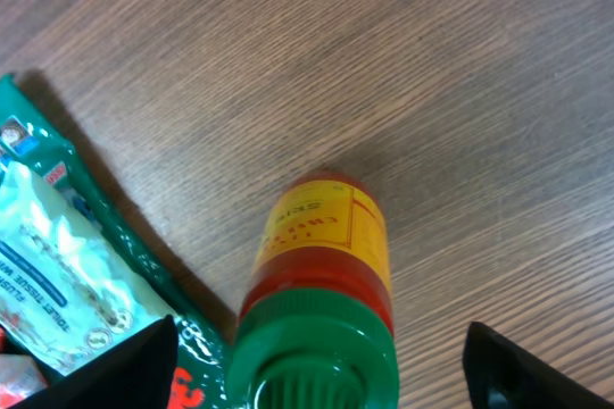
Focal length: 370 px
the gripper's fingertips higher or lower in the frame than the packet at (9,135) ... lower
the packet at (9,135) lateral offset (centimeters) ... 18.0 to the left
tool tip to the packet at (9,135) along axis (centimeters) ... 13.5
